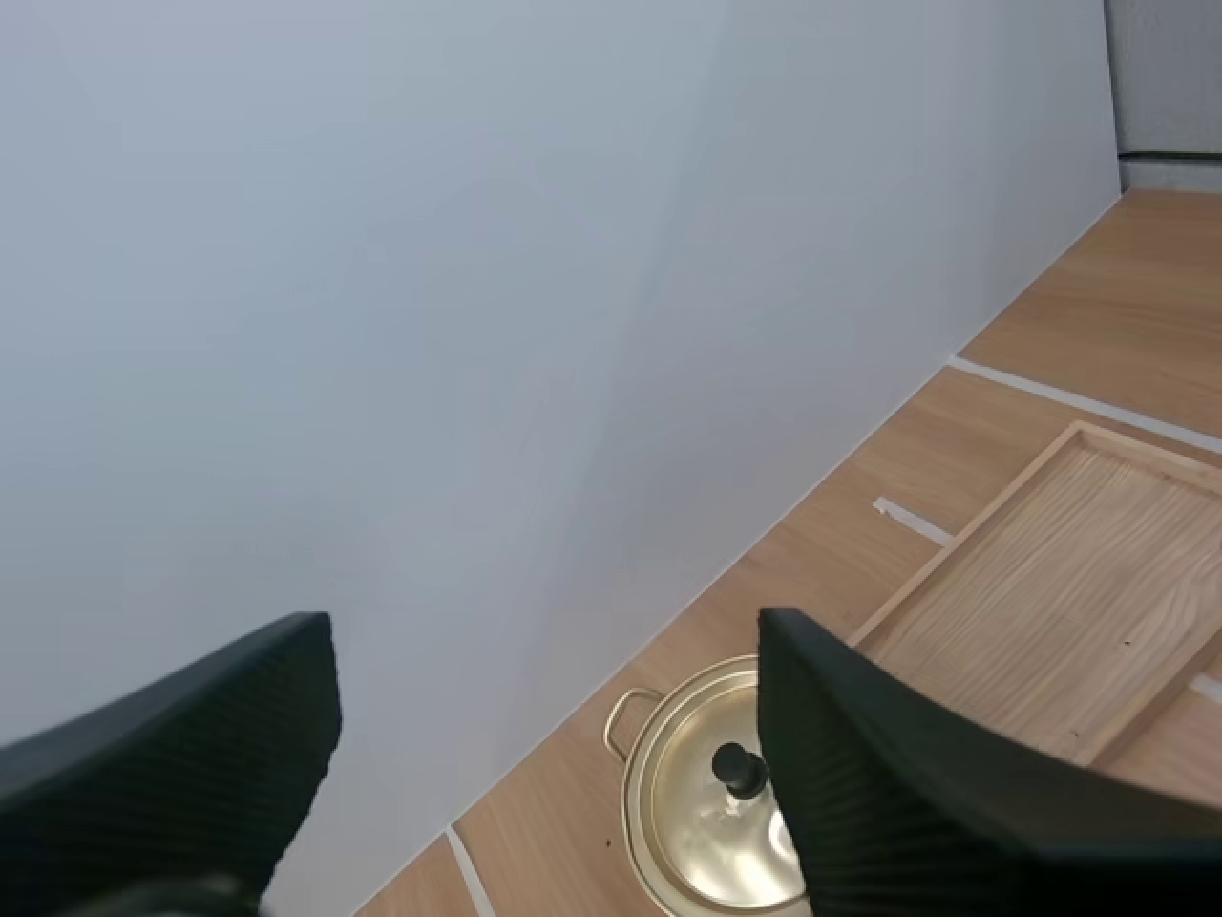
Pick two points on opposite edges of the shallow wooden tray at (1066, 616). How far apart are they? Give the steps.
True size ≈ 16.4 cm
Edges: (988, 509), (1176, 697)
Apparent size = √((1176 - 988)² + (697 - 509)²) = 266 px
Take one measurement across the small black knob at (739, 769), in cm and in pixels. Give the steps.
True size ≈ 3.5 cm
Edges: (718, 748), (761, 791)
Apparent size = √((761 - 718)² + (791 - 748)²) = 61 px
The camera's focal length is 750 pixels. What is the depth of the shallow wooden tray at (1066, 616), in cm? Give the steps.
Depth = focal length × true size / apparent size = 750 × 16.4 / 266 = 46.2 cm
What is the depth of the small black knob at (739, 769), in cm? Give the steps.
Depth = focal length × true size / apparent size = 750 × 3.5 / 61 = 43.0 cm
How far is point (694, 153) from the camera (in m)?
0.487
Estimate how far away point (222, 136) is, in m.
0.355
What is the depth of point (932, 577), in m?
0.536
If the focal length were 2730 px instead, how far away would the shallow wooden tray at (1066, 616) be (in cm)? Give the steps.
Depth = focal length × true size / apparent size = 2730 × 16.4 / 266 = 168.3 cm
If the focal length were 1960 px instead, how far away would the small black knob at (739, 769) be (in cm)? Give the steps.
Depth = focal length × true size / apparent size = 1960 × 3.5 / 61 = 112.5 cm
